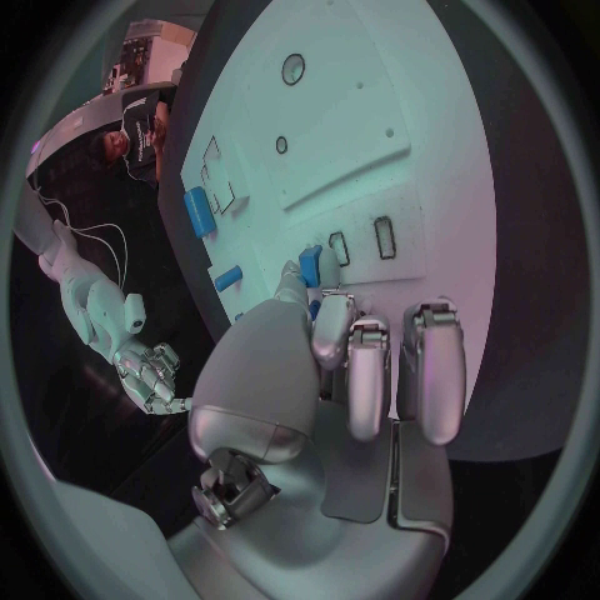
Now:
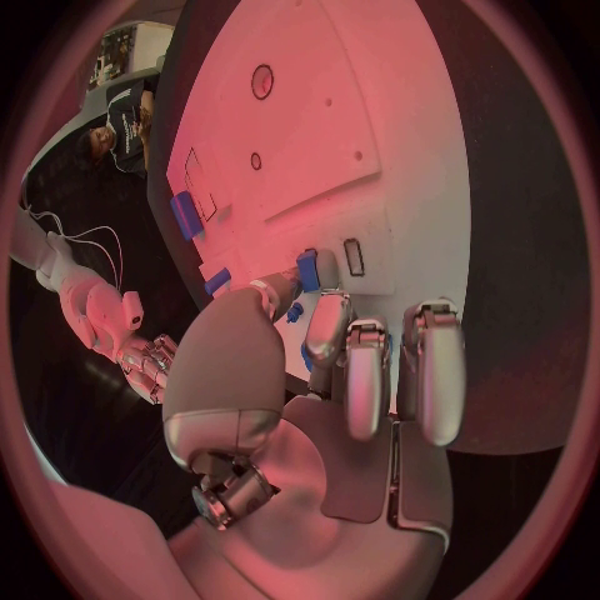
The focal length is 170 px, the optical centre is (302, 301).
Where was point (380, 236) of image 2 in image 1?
[412, 214]
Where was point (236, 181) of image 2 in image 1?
[257, 169]
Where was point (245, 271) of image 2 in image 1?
[259, 268]
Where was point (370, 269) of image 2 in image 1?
[402, 249]
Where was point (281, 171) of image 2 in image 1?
[309, 152]
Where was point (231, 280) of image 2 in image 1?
[243, 279]
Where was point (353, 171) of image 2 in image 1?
[384, 148]
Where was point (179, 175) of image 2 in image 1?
[195, 170]
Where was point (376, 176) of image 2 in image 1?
[407, 153]
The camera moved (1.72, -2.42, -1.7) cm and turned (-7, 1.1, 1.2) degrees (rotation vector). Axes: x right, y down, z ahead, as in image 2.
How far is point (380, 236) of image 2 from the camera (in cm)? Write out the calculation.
Match in image 1: (412, 214)
Lens distortion: too large to triangulate
Depth ≈ 10.6 cm
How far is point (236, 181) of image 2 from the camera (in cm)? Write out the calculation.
Match in image 1: (257, 169)
Lens distortion: too large to triangulate
Depth ≈ 15.0 cm
